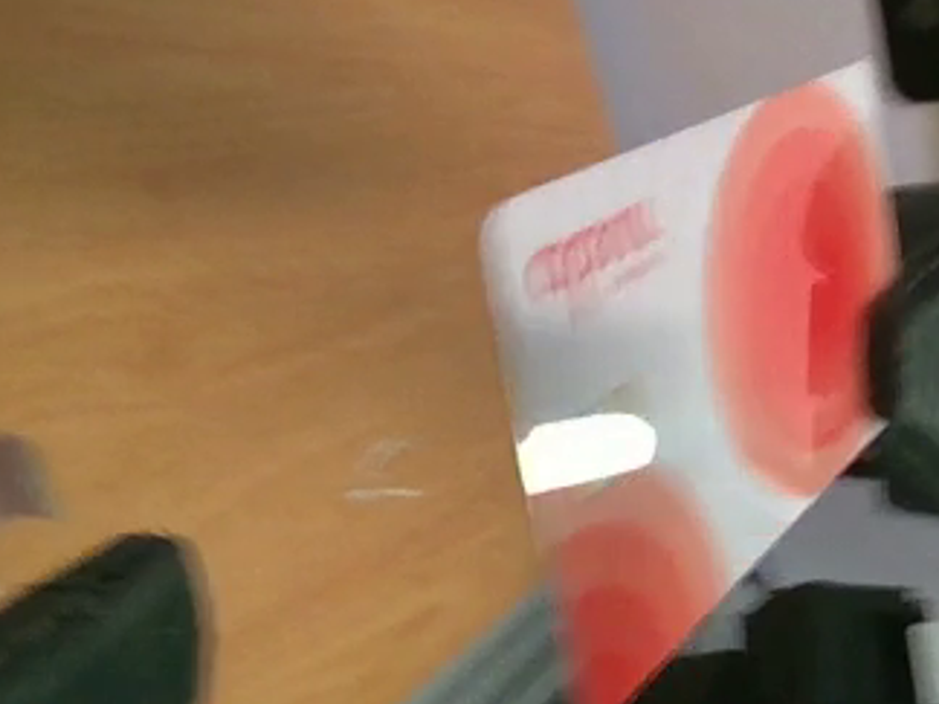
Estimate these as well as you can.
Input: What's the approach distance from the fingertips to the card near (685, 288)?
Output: about 3.7 cm
